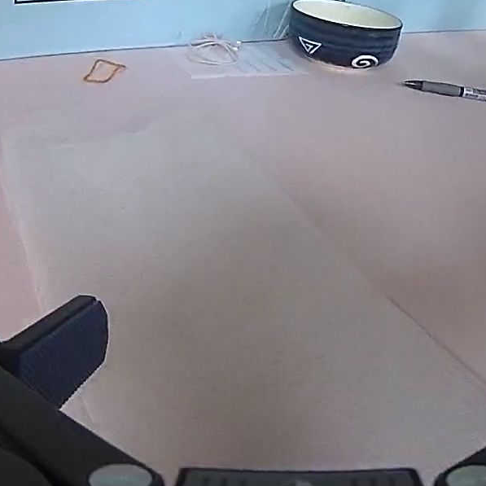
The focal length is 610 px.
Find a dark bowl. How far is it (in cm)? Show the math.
Position in the image: (329, 30)
Edges: (289, 24), (397, 44)
Size in the image = √((397 − 289)² + (44 − 24)²) = 110 px
Physical size ≈ 10.6 cm
Depth = focal length × physical size ÷ size in the image = 610 × 10.6 ÷ 110 = 58.8 cm
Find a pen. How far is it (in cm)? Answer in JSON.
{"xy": [419, 85], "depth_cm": 57.9}
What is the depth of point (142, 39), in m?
0.565
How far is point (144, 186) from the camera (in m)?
0.343
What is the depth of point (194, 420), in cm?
20.3
